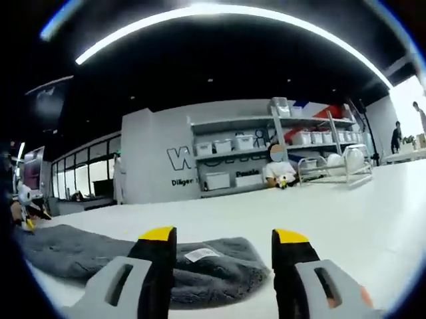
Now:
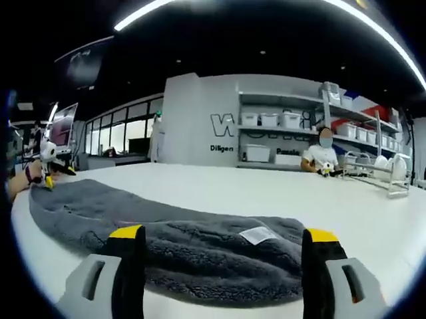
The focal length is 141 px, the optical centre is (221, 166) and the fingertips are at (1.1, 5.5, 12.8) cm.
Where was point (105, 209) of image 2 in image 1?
[83, 249]
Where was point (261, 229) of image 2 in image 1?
[201, 250]
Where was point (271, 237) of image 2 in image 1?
[208, 255]
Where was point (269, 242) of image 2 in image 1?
[204, 259]
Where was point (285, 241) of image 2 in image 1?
[224, 256]
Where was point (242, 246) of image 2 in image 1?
[186, 264]
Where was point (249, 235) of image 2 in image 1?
[192, 255]
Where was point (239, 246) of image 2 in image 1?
[184, 265]
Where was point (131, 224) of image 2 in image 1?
[107, 258]
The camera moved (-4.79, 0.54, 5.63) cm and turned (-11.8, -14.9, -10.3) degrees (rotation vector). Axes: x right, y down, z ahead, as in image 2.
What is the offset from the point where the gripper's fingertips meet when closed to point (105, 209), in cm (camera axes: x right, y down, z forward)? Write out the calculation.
In image 1: (83, 249)
Lens distortion: too large to triangulate
Depth by eye ≈ 20.1 cm
Right of the camera ≈ -23.1 cm
Down from the camera ≈ 8.7 cm
From the fingertips = (right, down, depth) - fingertips = (-23.1, 8.7, 20.1) - (1.1, 5.5, 12.8) = (-24.2, 3.2, 7.3) cm
Between the fingers? no
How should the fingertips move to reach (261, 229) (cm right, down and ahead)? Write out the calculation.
In image 1: (201, 250)
Lens distortion: too large to triangulate
Depth by eye ≈ 16.3 cm
Right of the camera ≈ 5.2 cm
Down from the camera ≈ 8.2 cm
From the fingertips = (right, down, depth) - fingertips = (5.2, 8.2, 16.3) - (1.1, 5.5, 12.8) = (4.1, 2.7, 3.5) cm
Between the fingers? no
